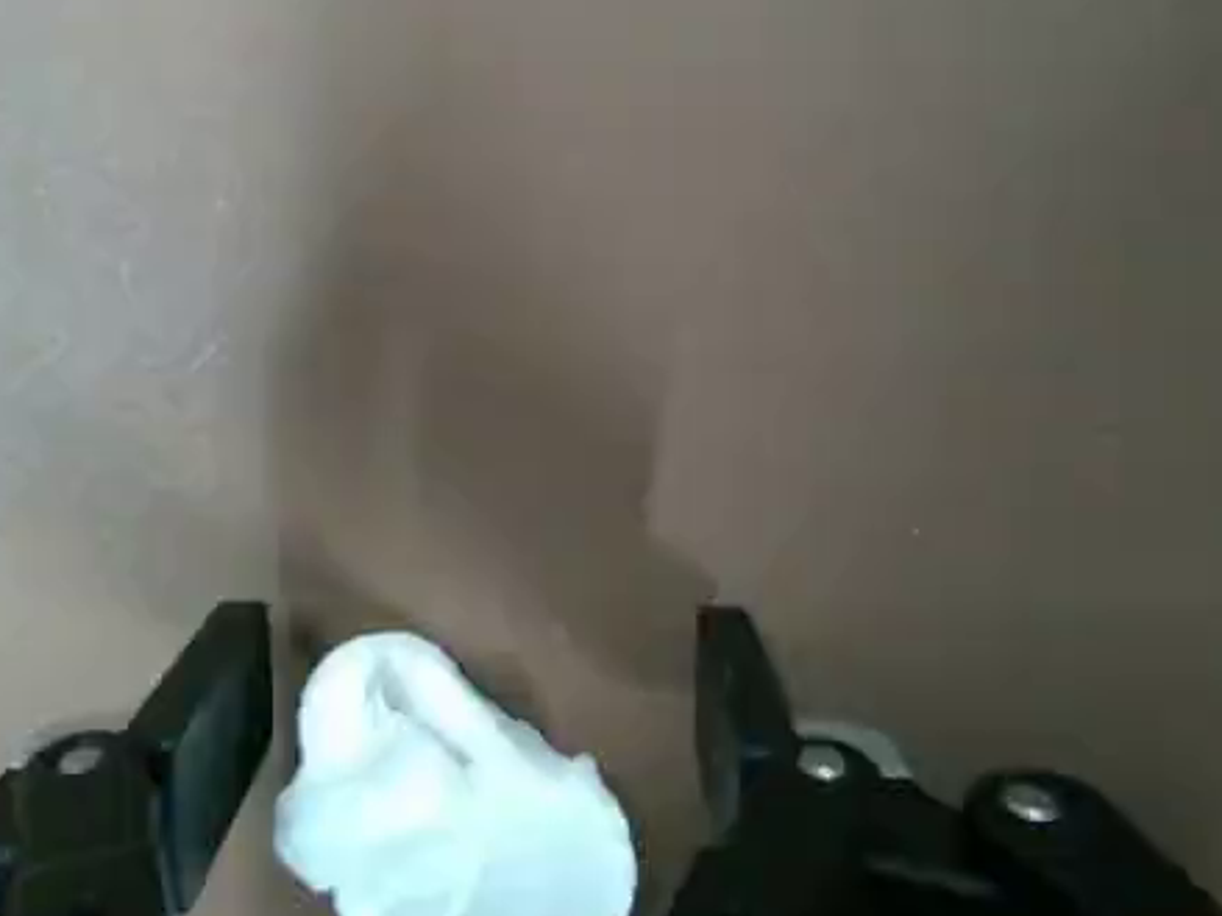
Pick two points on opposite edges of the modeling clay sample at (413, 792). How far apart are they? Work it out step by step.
True span ≈ 4.4 cm
Edges: (282, 792), (611, 792)
Apparent span = 611 - 282 = 329 px
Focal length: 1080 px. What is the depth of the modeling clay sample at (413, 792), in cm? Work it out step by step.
Distance from the camera = focal length · true span / apparent span = 1080 · 4.4 / 329 = 14.4 cm
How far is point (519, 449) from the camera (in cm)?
15.1
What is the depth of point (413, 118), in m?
0.139
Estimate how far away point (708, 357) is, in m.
0.144
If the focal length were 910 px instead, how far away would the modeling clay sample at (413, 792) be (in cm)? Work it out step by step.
Distance from the camera = focal length · true span / apparent span = 910 · 4.4 / 329 = 12.2 cm
